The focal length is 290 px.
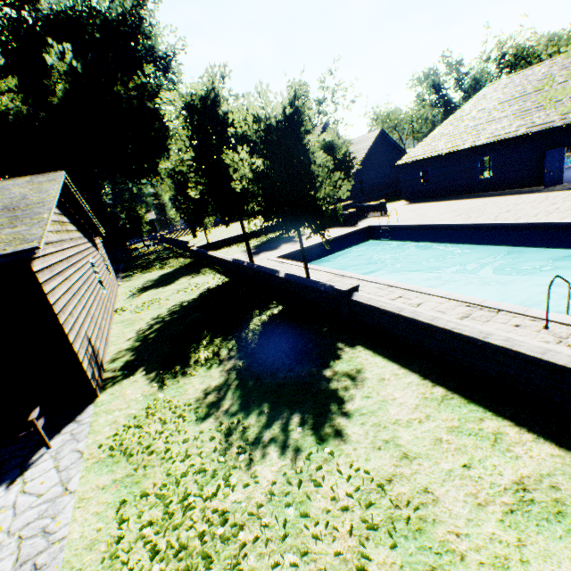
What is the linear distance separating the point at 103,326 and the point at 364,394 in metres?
9.10

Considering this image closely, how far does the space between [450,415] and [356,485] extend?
5.62ft

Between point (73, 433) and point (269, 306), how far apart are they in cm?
575

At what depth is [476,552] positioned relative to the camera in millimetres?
2590

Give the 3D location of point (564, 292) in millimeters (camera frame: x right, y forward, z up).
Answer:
(9117, 9336, -219)

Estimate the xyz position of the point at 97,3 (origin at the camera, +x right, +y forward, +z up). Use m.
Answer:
(-24.57, 37.34, 36.94)

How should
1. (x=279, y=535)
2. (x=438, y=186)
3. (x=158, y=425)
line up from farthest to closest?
(x=438, y=186) > (x=158, y=425) > (x=279, y=535)

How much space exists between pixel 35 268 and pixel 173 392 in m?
3.69

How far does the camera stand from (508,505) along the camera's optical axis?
2871 millimetres

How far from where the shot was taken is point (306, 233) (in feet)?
74.1

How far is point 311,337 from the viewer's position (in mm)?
6922

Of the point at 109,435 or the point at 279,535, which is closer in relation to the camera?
the point at 279,535

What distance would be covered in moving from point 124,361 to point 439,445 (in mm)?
7825

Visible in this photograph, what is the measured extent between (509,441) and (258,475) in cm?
318

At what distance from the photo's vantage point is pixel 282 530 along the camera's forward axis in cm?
312

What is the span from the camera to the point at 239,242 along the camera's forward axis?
85.4 ft

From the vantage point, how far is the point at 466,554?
260cm

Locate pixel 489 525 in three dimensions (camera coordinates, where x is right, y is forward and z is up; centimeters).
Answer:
(197, 276, -231)

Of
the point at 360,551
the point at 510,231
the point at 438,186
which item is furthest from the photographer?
the point at 438,186

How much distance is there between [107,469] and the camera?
4477mm

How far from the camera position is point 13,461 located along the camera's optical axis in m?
5.14

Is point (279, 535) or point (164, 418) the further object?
point (164, 418)

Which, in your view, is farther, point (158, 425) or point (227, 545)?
point (158, 425)
